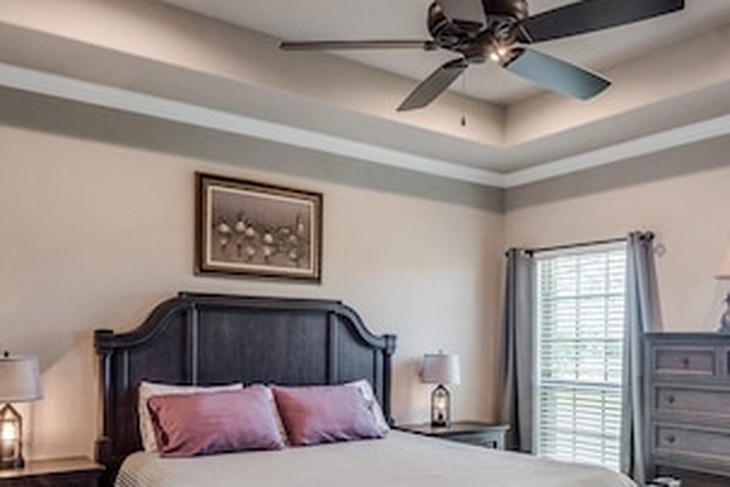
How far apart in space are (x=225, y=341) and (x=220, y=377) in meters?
0.22

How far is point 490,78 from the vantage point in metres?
4.82

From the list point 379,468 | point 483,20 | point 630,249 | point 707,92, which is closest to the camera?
point 483,20

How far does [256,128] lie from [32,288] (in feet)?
5.44

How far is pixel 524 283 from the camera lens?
5.56 metres

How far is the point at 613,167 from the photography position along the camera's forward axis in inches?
202

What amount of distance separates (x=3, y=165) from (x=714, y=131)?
406 cm

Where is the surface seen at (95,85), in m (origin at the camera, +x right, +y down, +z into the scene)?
(-1.45, -0.83, 4.28)

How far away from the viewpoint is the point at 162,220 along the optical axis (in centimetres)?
445

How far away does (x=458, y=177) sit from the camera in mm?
5753

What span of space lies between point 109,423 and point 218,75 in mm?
1963

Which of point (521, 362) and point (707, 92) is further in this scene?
point (521, 362)

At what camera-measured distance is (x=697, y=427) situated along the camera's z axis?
3.87 m

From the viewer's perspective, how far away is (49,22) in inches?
144

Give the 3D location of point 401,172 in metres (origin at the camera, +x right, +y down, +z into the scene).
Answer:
(0.28, -0.49, 5.45)

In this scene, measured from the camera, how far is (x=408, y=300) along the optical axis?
17.5 ft

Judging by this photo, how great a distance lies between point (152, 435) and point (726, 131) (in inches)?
150

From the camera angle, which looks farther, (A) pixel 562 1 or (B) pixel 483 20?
(A) pixel 562 1

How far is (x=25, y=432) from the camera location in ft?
12.7

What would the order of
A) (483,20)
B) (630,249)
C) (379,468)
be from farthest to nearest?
(630,249) > (379,468) > (483,20)

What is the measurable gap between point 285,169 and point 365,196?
63cm

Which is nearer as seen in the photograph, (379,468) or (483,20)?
(483,20)

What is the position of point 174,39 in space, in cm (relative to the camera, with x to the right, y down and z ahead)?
(-95, -101, 400)
